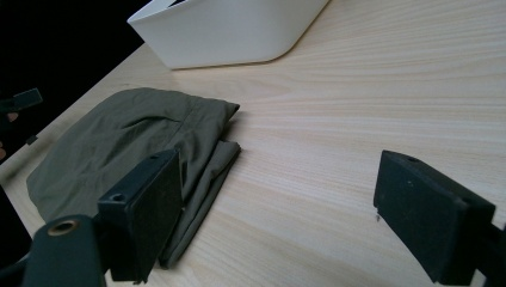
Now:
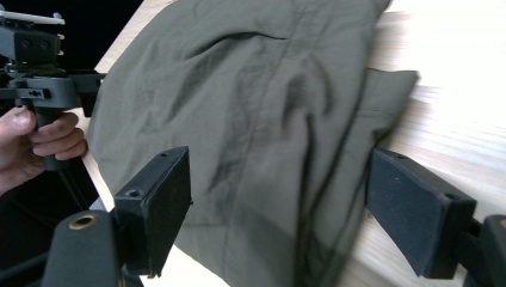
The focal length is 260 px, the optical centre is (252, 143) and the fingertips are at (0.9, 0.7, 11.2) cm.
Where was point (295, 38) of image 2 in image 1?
[185, 122]
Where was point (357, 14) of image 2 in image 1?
[216, 112]
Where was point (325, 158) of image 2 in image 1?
[188, 185]
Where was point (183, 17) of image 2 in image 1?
[124, 103]
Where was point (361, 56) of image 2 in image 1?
[214, 133]
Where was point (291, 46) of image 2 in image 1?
[183, 125]
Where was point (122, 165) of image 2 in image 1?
[61, 198]
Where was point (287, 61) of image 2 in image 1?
[178, 134]
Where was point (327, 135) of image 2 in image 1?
[191, 173]
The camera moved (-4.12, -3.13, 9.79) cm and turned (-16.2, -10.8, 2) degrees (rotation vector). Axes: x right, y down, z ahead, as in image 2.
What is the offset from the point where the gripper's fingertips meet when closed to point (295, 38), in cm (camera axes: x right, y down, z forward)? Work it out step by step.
Same point in image 1: (185, 122)
Lens distortion: small
With the camera's turn undone = (185, 122) rotated by (16.2, 10.8, -2) degrees = (231, 48)
Shift in x = 231 - 295 = -64 px
Pixels from centre = 231 - 252 = -21 px
Depth = (focal length * move right - pixels from centre * move ahead) / shift = (260 * (-4.12) - (-21) * 9.79) / (-64) = (-1071.2 - (-205.59)) / (-64) = -865.61 / (-64) = 13.5 cm
Right of the camera = (x - centre x) * depth / focal length = (295 - 252) * 13.5 / 260 = 2.2 cm
Down from the camera = (y - centre y) * depth / focal length = (38 - 143) * 13.5 / 260 = -5.5 cm
Offset = (right, down, depth) - fingertips = (2.2, -5.5, 13.5) - (0.9, 0.7, 11.2) = (1.3, -6.2, 2.3) cm
Between the fingers? no
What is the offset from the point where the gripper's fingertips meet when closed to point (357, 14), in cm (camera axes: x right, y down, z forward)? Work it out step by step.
Same point in image 1: (216, 112)
Lens distortion: small
With the camera's turn undone = (216, 112) rotated by (16.2, 10.8, -2) degrees = (262, 34)
Shift in x = 262 - 357 = -95 px
Pixels from centre = 262 - 252 = 10 px
Depth = (focal length * move right - pixels from centre * move ahead) / shift = (260 * (-4.12) - 10 * 9.79) / (-95) = (-1071.2 - 97.9) / (-95) = -1169.1 / (-95) = 12.3 cm
Right of the camera = (x - centre x) * depth / focal length = (357 - 252) * 12.3 / 260 = 5.0 cm
Down from the camera = (y - centre y) * depth / focal length = (14 - 143) * 12.3 / 260 = -6.1 cm
Offset = (right, down, depth) - fingertips = (5.0, -6.1, 12.3) - (0.9, 0.7, 11.2) = (4.1, -6.8, 1.1) cm
Between the fingers? no
